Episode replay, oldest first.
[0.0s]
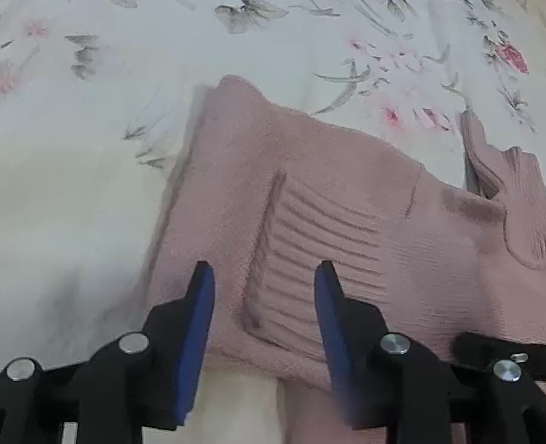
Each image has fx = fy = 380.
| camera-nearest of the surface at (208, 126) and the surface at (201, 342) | the surface at (201, 342) |
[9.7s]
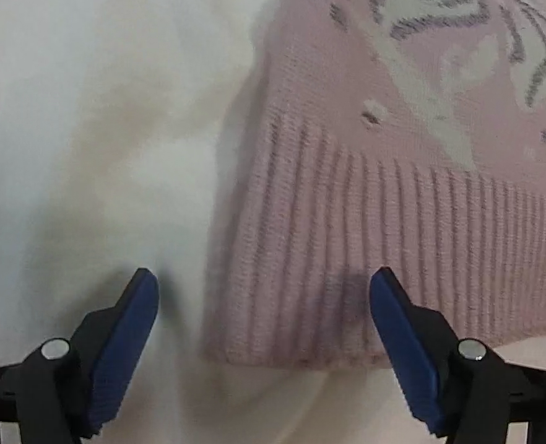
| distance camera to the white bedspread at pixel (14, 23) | 11.2 centimeters |
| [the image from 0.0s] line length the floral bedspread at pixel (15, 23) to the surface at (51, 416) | 19.5 centimeters |
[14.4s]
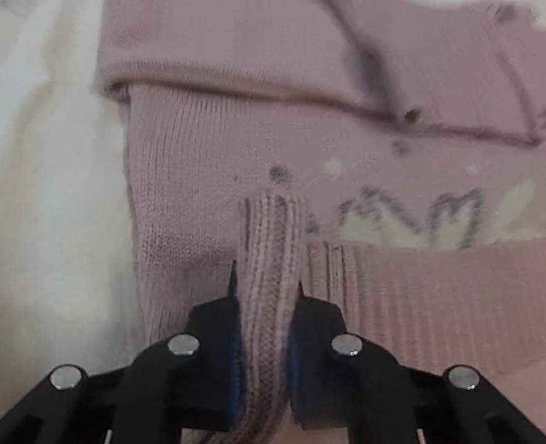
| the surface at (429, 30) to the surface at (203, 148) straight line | 22.1 centimeters |
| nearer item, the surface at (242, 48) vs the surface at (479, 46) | the surface at (242, 48) |
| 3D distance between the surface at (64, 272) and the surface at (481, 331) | 19.6 centimeters |
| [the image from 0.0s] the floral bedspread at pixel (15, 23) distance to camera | 15.0 centimeters |
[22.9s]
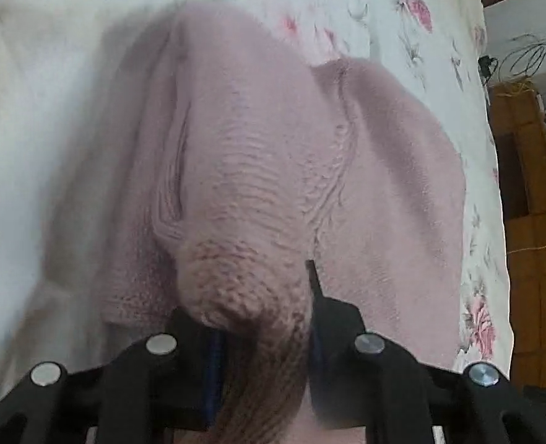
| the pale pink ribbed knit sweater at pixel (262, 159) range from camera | 10.5 centimeters |
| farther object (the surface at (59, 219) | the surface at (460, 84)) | the surface at (460, 84) |
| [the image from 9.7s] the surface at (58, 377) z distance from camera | 6.6 centimeters |
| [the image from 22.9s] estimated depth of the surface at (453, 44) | 74.3 centimeters |
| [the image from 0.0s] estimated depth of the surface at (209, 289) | 11.4 centimeters |
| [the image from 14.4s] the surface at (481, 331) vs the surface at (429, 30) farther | the surface at (429, 30) |
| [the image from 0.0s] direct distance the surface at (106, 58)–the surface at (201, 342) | 15.7 centimeters |
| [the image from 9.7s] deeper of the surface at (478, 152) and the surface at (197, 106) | the surface at (478, 152) |
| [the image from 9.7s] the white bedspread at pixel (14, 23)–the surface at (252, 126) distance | 11.0 centimeters |
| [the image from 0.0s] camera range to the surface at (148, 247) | 15.6 centimeters |
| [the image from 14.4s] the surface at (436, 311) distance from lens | 16.6 centimeters |
